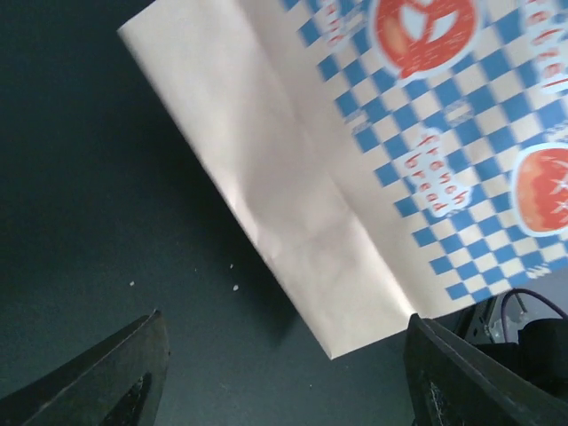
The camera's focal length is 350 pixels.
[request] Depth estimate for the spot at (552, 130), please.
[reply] 16.5 centimetres
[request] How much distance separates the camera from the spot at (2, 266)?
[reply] 18.6 centimetres
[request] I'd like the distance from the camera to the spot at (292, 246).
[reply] 22.2 centimetres
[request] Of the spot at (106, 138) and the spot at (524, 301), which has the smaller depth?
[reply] the spot at (106, 138)
